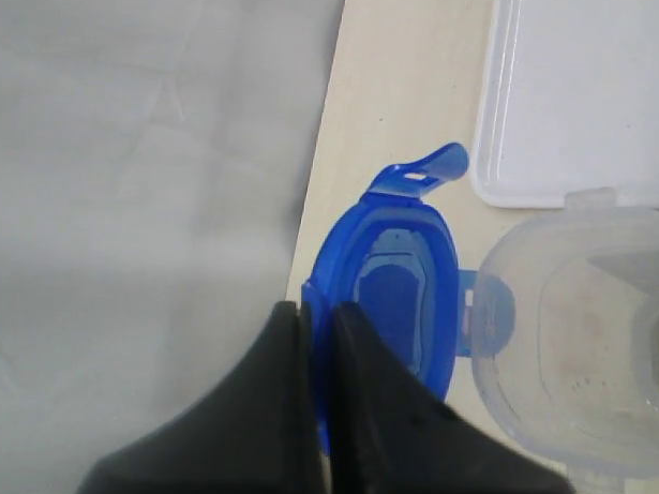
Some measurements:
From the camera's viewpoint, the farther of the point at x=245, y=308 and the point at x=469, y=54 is the point at x=245, y=308.
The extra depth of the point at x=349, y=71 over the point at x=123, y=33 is 10.3 centimeters.
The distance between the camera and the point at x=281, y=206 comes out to 54.7 centimeters.
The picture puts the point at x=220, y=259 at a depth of 50.7 centimeters.
